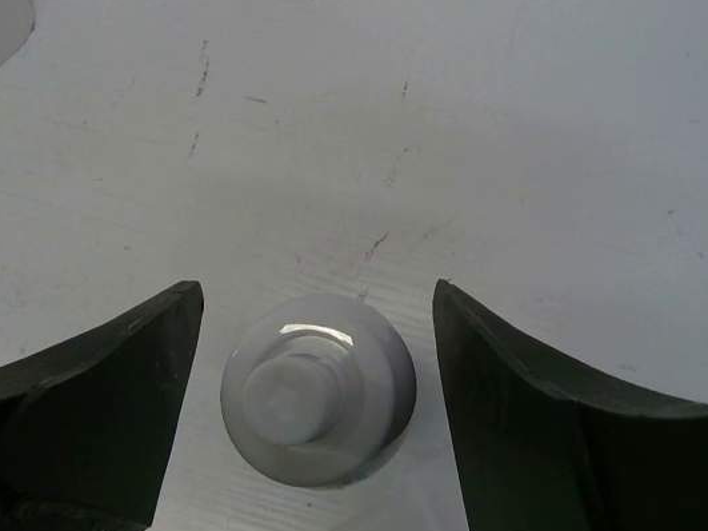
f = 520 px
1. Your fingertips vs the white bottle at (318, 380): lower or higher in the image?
higher
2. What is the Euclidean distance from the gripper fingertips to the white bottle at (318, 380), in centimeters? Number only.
5.8
